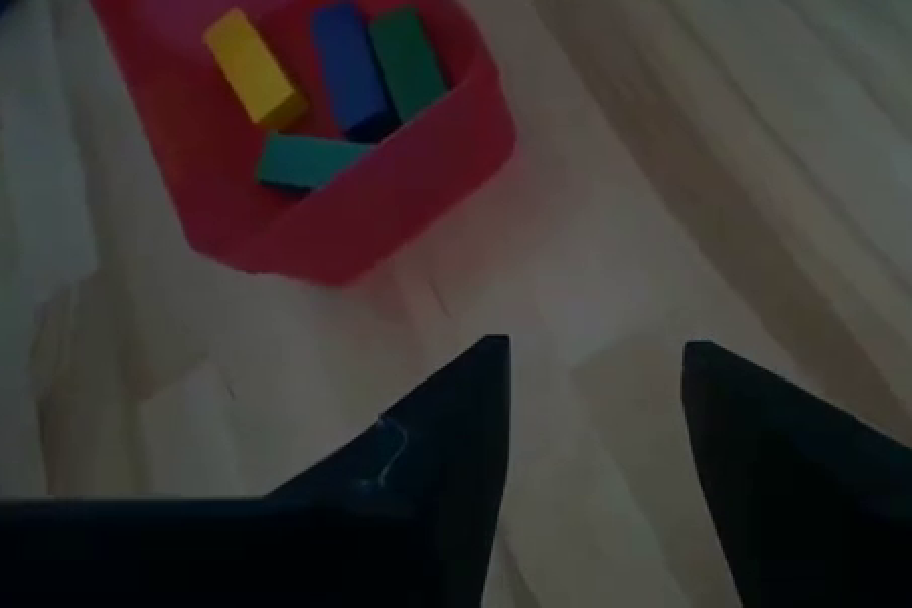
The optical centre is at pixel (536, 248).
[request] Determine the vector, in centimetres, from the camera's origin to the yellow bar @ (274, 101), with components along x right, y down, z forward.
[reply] (-12.7, -7.1, 30.8)
